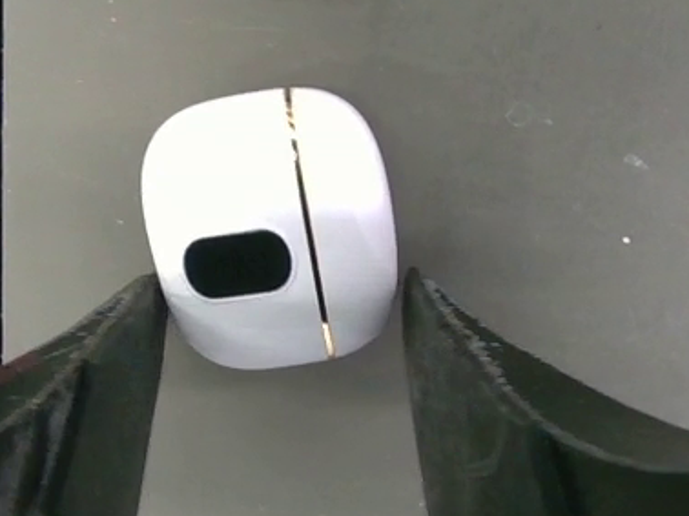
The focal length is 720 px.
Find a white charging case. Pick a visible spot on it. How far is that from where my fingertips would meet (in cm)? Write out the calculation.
Where the fingertips would meet: at (284, 292), depth: about 14.9 cm
White charging case: at (263, 185), depth: about 12.9 cm
Forward = object depth - fingertip depth = 12.9 - 14.9 = -2.0 cm
Right of the fingertips: about -0.3 cm
Down from the fingertips: about -2.2 cm
Total distance = sqrt(forward^2 + right^2 + down^2) = sqrt((-2.0)^2 + (-0.3)^2 + (-2.2)^2) = 3.0 cm
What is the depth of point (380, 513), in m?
0.173
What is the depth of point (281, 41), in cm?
13.7
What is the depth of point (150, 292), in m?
0.132
